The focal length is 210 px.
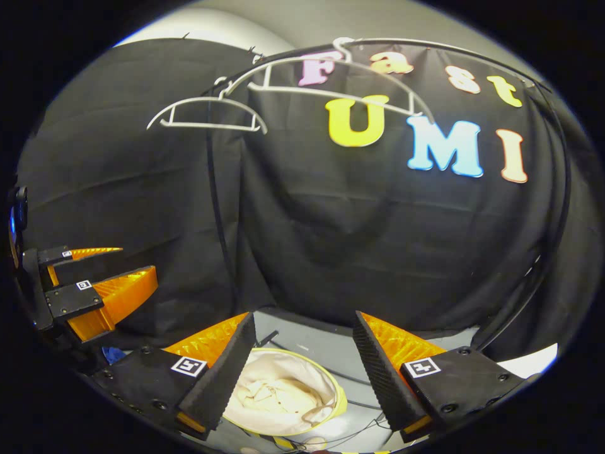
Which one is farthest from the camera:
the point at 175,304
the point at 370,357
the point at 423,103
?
the point at 175,304

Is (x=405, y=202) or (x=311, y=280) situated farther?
(x=311, y=280)

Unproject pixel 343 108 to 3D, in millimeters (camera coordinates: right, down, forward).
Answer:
(181, -613, 761)

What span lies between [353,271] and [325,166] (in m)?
0.521

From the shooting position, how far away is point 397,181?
27.73 inches

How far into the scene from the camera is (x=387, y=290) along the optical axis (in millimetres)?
809

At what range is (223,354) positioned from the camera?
0.245 ft

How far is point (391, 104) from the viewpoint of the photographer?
677 millimetres

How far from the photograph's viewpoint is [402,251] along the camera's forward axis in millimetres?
744

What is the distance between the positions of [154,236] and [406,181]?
3.326 ft

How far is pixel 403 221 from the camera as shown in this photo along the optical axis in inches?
28.32

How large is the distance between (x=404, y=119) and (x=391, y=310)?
0.994 meters

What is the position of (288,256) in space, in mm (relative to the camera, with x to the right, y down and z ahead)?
(-58, 144, 842)

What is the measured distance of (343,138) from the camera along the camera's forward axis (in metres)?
0.780

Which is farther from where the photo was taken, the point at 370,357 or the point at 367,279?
the point at 367,279

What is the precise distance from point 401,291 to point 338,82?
3.876 feet

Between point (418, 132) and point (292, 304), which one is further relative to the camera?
point (292, 304)

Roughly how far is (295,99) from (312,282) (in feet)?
3.338

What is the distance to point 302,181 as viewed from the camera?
0.876 metres

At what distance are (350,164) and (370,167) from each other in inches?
3.45

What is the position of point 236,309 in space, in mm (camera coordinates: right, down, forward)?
(-362, 501, 966)

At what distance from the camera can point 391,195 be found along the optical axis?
28.63 inches

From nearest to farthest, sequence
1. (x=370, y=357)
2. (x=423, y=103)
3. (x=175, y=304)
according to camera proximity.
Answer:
(x=370, y=357) < (x=423, y=103) < (x=175, y=304)
